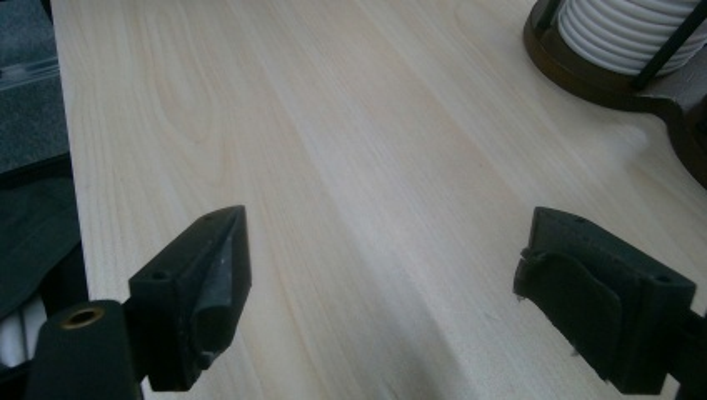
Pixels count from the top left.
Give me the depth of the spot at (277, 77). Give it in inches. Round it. 8
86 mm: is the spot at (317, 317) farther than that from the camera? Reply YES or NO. YES
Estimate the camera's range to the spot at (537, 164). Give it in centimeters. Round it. 19
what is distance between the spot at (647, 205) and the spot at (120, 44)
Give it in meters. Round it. 0.31
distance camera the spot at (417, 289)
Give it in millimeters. 152
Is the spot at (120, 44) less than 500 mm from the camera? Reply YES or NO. YES
